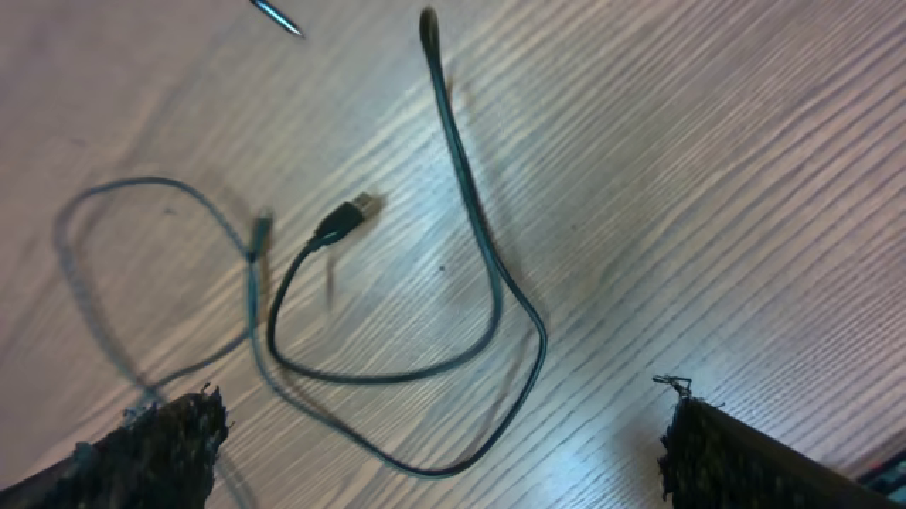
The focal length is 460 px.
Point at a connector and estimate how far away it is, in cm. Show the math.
Location: (357, 211)
Edge pixels: (317, 239), (374, 198)
Apparent span = √((374 − 317)² + (239 − 198)²) = 70 px
True span ≈ 4.8 cm
Distance = focal length × true span / apparent span = 460 × 4.8 / 70 = 31.5 cm
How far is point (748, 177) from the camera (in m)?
0.274
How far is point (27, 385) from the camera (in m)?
0.348
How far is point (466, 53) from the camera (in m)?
0.286
